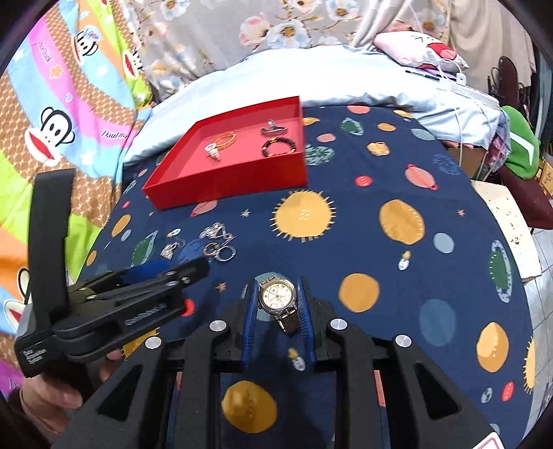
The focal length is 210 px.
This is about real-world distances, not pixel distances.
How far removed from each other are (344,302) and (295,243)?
77 mm

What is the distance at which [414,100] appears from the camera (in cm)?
34.6

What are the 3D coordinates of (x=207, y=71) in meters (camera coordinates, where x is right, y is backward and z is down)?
(-0.400, -0.916, -0.919)

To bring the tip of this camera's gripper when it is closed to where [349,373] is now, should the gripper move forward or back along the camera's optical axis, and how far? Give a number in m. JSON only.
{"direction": "back", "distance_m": 0.077}

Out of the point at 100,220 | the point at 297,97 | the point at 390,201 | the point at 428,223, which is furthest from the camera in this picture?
the point at 100,220

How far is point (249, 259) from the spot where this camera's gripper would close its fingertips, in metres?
0.091

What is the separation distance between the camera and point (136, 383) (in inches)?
1.81

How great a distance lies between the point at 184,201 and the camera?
29.1 centimetres

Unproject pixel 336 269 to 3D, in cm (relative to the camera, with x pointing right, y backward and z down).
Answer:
(5.3, -18.6, 3.3)

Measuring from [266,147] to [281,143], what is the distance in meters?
0.027

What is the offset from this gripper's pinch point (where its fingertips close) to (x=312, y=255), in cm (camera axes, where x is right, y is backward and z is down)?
(3.2, -7.1, -1.5)

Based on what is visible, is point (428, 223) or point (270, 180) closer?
point (428, 223)

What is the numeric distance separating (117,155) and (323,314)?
683 millimetres

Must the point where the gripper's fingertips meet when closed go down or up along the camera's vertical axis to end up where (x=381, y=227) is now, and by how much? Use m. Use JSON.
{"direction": "up", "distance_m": 0.041}

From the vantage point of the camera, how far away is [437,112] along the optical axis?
341mm

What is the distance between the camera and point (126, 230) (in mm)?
310

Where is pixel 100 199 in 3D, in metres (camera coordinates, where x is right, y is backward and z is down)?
(-0.464, -0.415, -0.087)

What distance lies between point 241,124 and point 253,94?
15.0cm

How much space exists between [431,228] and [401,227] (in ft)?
0.119

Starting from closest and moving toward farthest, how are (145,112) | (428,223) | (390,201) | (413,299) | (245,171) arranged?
(413,299) → (428,223) → (390,201) → (245,171) → (145,112)

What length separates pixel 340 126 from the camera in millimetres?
343

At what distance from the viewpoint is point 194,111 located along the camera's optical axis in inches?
20.75

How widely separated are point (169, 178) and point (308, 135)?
0.254 metres

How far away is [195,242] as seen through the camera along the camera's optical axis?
24.7 centimetres

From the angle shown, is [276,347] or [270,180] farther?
[270,180]

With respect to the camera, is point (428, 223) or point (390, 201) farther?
point (390, 201)

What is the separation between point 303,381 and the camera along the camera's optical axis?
0.133 metres
